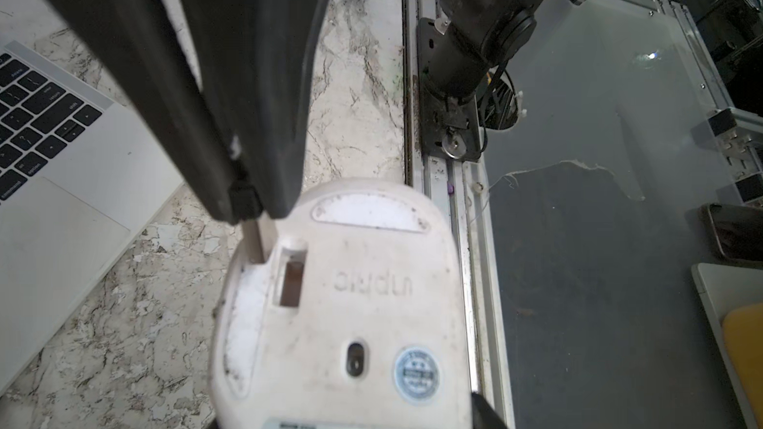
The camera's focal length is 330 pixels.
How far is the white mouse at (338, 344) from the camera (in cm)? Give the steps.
Physical span: about 5.8 cm
Endpoints: (212, 344), (465, 344)
Span in the image = 465 - 212 = 253 px
Depth = focal length * physical span / span in the image = 330 * 5.8 / 253 = 7.6 cm
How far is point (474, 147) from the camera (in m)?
0.381
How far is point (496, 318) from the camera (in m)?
0.320
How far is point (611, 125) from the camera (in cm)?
47.5
